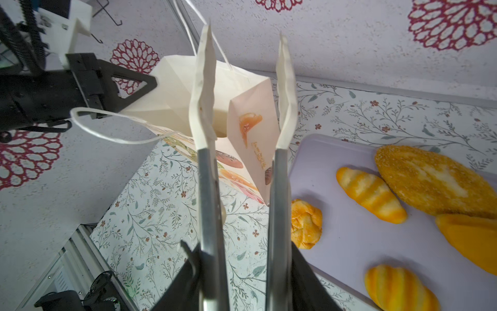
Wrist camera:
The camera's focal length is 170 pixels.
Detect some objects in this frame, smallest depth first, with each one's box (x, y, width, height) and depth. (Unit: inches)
- yellow bread roll: [365, 265, 75, 46], 10.1 in
- yellow bread roll: [291, 199, 31, 50], 12.8 in
- yellow bread roll: [336, 167, 71, 57], 12.9 in
- purple tray: [289, 134, 208, 177], 12.9 in

